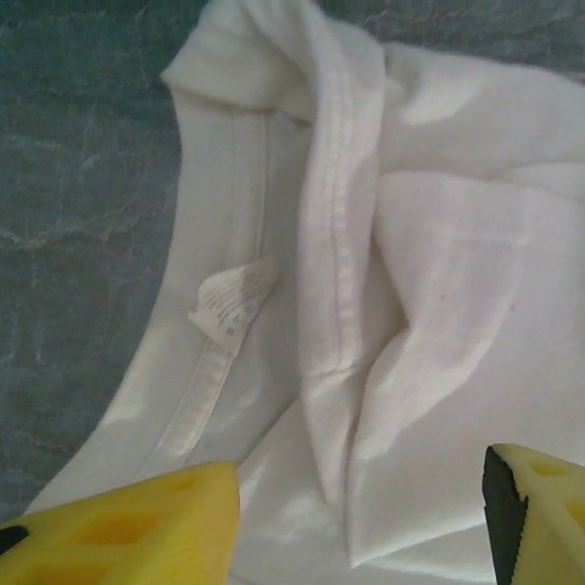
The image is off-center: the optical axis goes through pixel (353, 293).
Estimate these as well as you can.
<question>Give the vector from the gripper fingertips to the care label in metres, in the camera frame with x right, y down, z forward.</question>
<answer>-0.042, -0.033, 0.066</answer>
